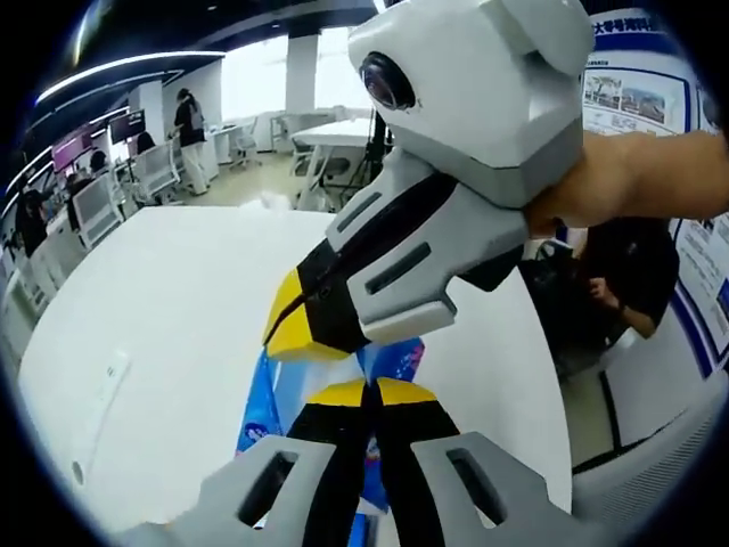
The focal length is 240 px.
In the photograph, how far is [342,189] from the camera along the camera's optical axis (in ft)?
7.439

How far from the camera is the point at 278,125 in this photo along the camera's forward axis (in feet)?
12.303

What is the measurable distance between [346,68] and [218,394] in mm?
4902

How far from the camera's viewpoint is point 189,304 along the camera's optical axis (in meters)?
0.281

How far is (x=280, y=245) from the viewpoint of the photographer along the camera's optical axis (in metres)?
0.407

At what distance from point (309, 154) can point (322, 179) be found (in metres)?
0.291

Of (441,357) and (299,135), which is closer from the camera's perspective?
(441,357)

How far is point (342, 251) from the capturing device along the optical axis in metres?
0.105

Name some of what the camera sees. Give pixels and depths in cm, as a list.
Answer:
- white table (171,308): 26.9 cm

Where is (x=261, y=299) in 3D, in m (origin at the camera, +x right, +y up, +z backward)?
(-0.154, -0.037, -0.307)

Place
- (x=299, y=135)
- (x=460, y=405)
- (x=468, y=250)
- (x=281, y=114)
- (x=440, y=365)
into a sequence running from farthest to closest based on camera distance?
(x=281, y=114) > (x=299, y=135) > (x=440, y=365) > (x=460, y=405) > (x=468, y=250)

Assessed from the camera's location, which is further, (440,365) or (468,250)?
(440,365)

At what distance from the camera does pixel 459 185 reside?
3.11 inches

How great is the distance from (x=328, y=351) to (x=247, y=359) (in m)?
0.197

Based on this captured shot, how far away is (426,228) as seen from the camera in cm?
8.2

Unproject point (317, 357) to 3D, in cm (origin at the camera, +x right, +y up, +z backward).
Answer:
(-2.4, -3.7, -9.9)

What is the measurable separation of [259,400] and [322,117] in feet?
14.666

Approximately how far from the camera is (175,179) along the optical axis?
2.035m
